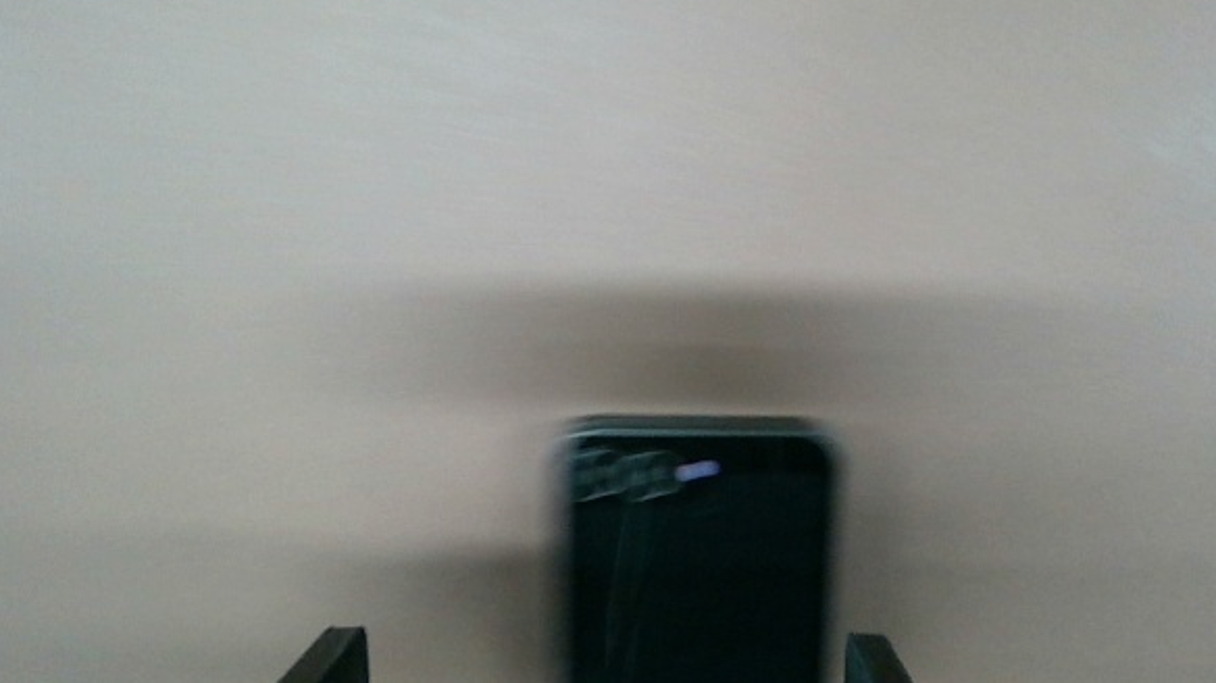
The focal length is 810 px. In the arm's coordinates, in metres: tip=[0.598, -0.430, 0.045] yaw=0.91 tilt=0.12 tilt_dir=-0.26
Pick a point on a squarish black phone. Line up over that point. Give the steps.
Squarish black phone: pixel (700, 569)
Going straight down, the gripper lands at: (610, 587)
Error right in the picture ≈ 0.021 m
Error up in the picture ≈ 0.004 m
Picture right, in the arm's axes = (cos(yaw), sin(yaw)) = (cos(0.91), sin(0.91)) = (0.614, 0.790)
Picture up, in the arm's axes = (-sin(yaw), cos(yaw)) = (-0.790, 0.614)
Move = error right * picture right + error up * picture up = 0.021 * (0.614, 0.790) + 0.004 * (-0.790, 0.614) = (0.010, 0.019) m
Goal = tip + move = (0.598, -0.430) + (0.010, 0.019) = (0.608, -0.411) m
Distance to move = sqrt(0.010^2 + 0.019^2) = 0.021 m
Lined up to begin with (within 0.02 m)? 0.021 >= 0.02, so no
